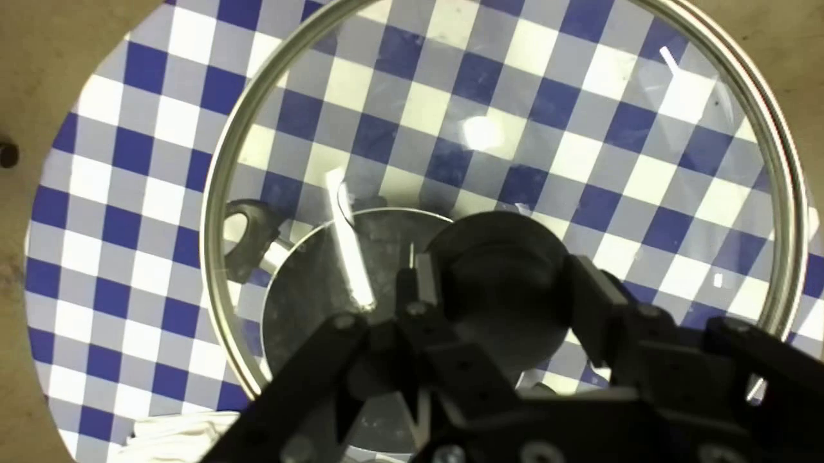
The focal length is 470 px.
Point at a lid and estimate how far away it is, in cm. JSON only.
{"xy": [579, 113], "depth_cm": 47.1}
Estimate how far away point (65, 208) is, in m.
0.518
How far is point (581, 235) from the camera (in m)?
0.501
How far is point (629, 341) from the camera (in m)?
0.119
